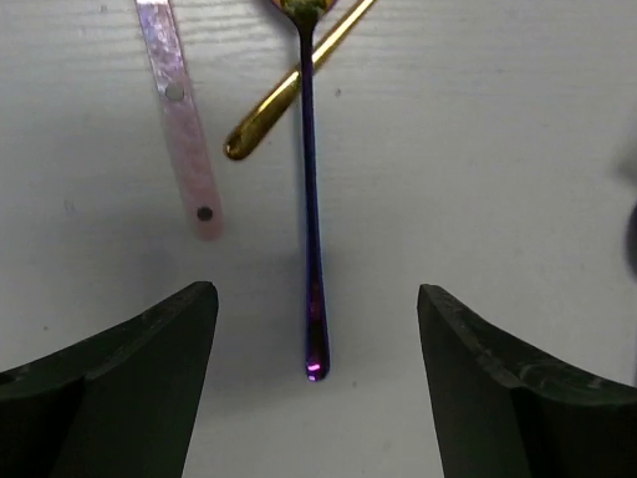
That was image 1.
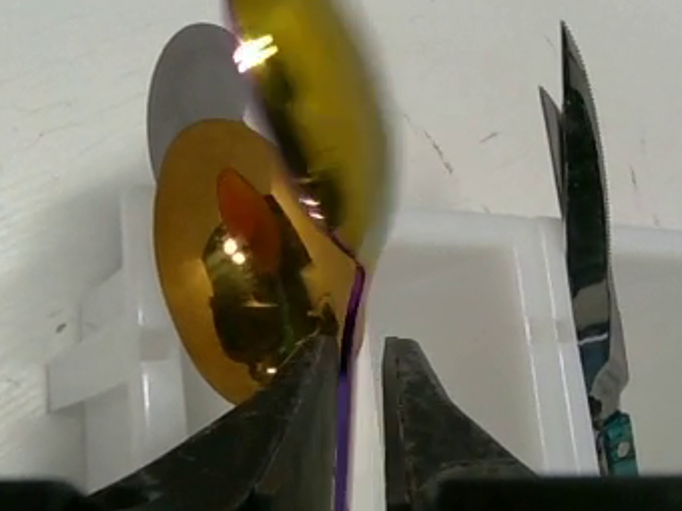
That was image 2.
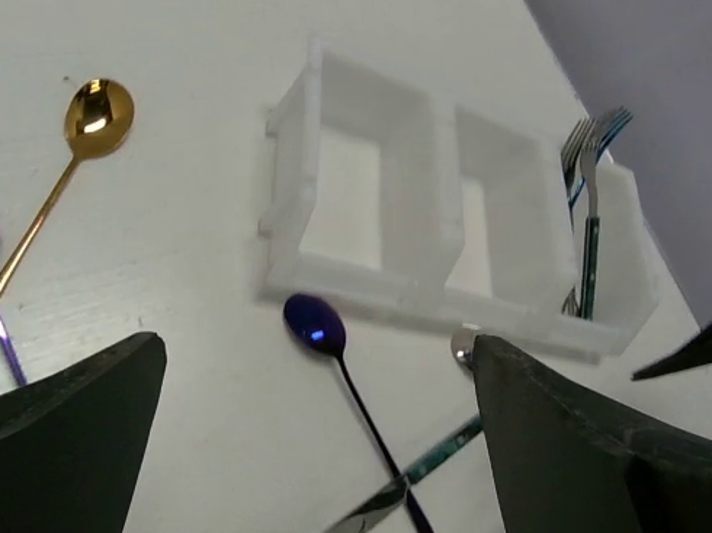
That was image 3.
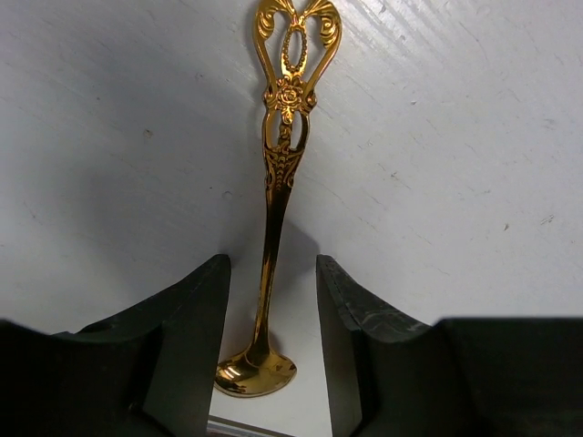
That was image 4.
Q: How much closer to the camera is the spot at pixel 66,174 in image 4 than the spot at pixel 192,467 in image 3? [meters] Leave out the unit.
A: 0.222
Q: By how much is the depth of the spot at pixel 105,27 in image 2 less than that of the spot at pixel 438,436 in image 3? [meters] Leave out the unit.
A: 0.182
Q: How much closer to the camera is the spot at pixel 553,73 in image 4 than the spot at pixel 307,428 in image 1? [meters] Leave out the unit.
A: 0.119
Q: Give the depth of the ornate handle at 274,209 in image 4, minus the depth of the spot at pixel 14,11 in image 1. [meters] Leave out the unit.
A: -0.032
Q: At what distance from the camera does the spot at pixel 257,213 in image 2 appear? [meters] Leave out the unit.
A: 0.159
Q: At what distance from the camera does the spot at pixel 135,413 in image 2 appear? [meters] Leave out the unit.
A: 0.161
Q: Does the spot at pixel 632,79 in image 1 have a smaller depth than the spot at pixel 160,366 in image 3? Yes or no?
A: no
